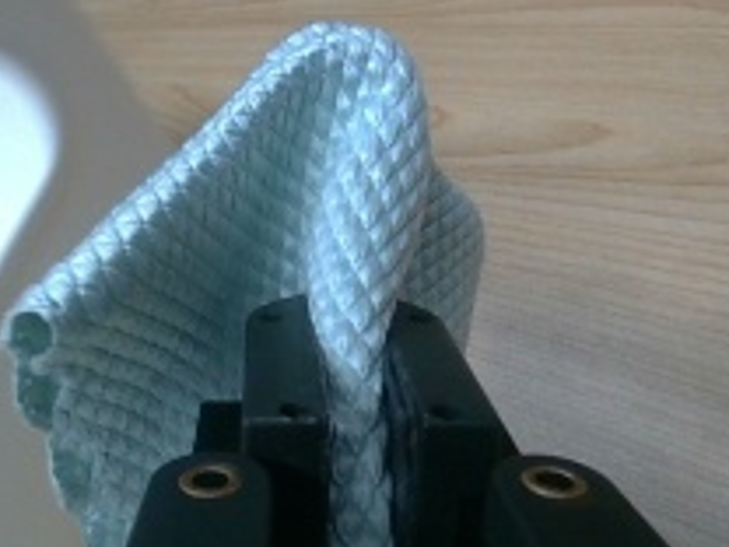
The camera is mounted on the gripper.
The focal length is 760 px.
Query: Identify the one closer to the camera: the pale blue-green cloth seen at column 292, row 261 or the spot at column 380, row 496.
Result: the spot at column 380, row 496
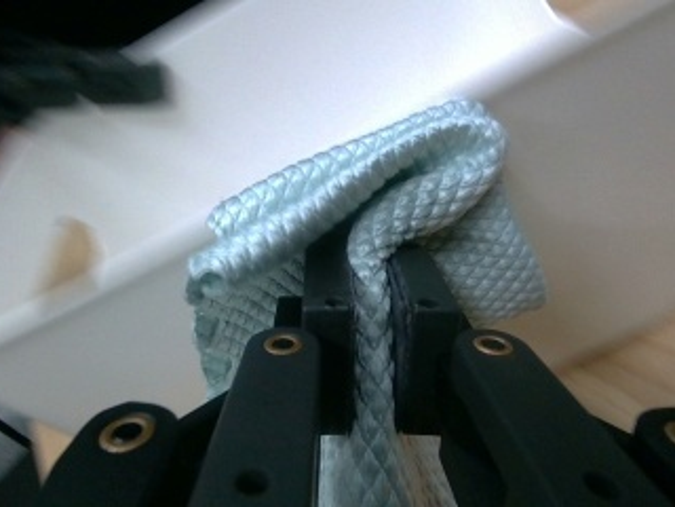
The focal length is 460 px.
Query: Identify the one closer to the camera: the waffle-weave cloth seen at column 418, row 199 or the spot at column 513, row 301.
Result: the waffle-weave cloth seen at column 418, row 199
